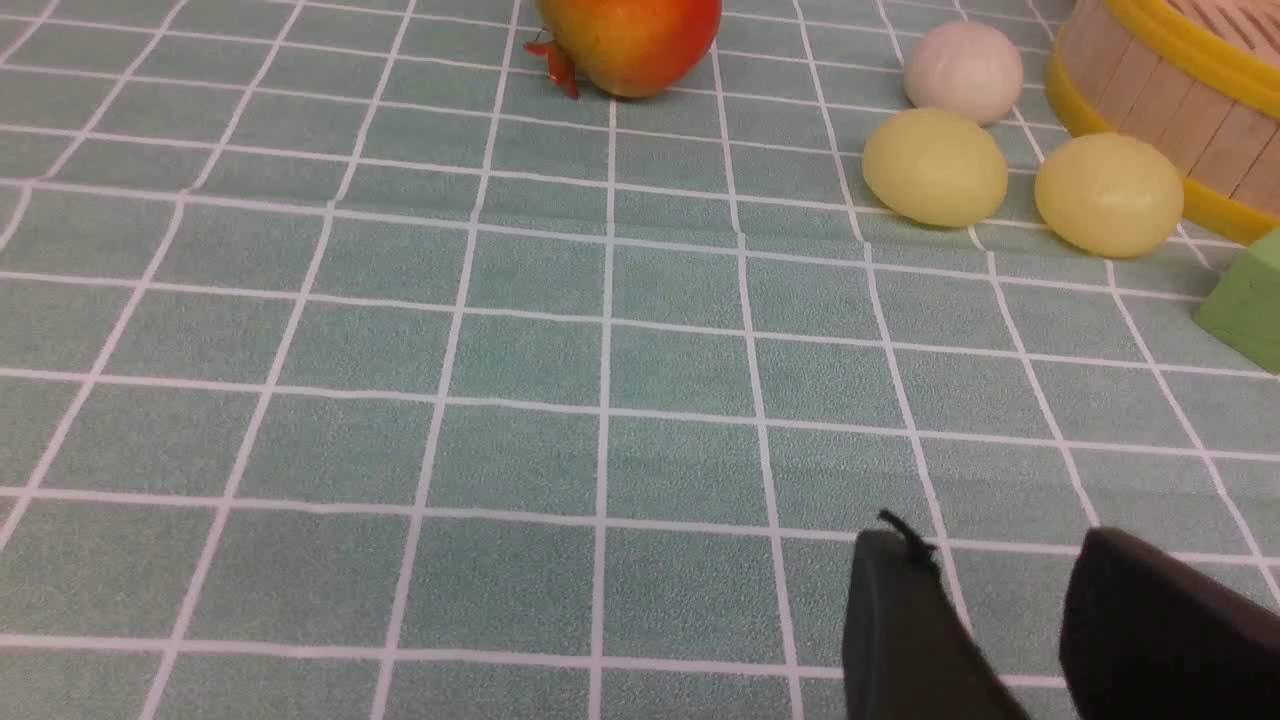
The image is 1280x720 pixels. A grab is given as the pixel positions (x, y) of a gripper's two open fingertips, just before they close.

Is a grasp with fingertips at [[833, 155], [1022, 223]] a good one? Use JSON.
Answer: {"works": true}

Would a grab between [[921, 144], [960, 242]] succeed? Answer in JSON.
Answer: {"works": true}

